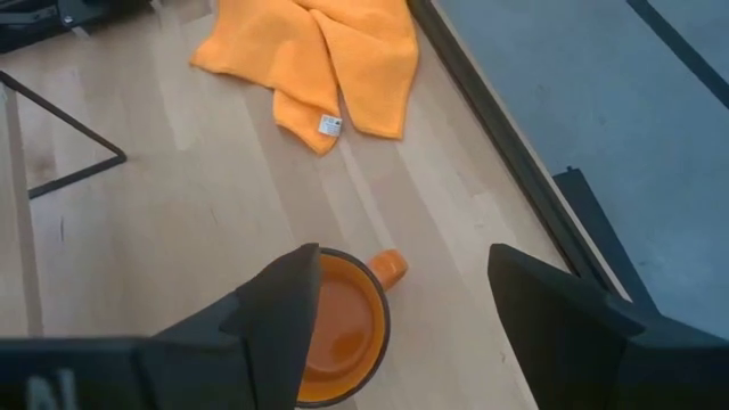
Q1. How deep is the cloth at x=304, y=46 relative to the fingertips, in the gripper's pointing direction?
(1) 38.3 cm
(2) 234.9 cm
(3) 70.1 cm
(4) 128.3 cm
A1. 1

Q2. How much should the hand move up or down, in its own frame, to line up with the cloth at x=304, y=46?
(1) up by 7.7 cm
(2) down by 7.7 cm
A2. 1

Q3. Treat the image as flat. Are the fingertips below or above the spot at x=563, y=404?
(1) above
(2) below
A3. 1

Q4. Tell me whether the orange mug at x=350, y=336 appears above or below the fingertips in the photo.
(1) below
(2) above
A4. 1

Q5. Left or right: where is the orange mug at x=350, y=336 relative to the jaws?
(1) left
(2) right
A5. 1

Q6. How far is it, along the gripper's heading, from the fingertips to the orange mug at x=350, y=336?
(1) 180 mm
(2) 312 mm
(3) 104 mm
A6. 1

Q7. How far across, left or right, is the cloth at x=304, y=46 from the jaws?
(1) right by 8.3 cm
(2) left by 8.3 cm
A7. 2

